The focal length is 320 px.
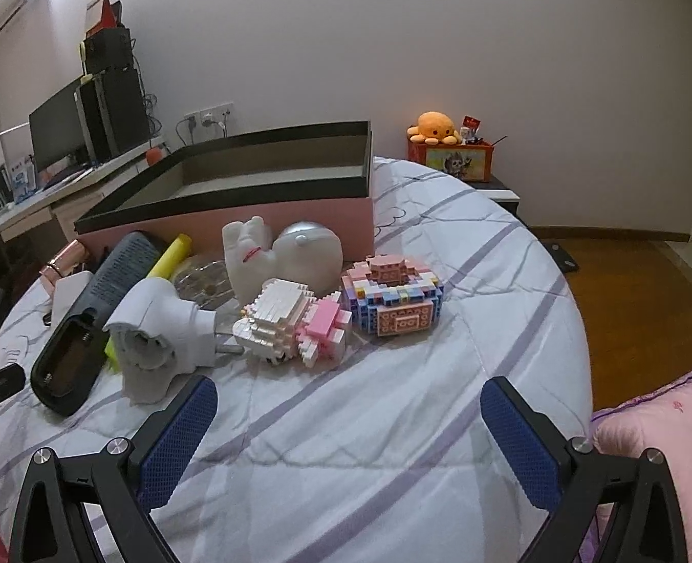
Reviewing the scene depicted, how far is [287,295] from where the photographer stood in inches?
6.03

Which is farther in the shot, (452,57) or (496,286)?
(452,57)

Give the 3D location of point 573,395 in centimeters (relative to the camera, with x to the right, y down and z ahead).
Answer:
(10.4, 5.1, 10.9)

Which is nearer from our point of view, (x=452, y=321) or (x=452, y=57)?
(x=452, y=321)

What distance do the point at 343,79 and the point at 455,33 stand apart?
1.727 feet

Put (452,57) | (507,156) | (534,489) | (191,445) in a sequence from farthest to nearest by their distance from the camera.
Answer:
(507,156) > (452,57) > (191,445) > (534,489)

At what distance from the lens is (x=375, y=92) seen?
3.706 feet

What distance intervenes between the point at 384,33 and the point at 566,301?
1291 mm

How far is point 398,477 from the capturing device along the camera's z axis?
0.096 m

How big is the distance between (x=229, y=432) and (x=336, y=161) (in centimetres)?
34.7

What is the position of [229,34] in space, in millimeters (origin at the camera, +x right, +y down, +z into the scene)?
(-475, -1016, 931)

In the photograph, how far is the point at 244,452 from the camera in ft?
0.355

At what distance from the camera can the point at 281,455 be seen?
0.350 feet

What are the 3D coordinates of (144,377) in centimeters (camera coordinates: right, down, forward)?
(-10.4, 4.9, 13.3)

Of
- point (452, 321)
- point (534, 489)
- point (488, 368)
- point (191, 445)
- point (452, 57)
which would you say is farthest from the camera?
point (452, 57)

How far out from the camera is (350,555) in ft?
0.240

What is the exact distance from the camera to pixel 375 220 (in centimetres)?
25.8

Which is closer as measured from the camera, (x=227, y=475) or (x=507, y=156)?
(x=227, y=475)

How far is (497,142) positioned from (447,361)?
145.8 cm

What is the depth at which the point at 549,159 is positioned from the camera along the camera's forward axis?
4.165ft

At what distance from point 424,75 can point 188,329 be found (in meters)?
1.349

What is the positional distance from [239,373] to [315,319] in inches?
1.80

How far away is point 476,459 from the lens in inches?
3.81
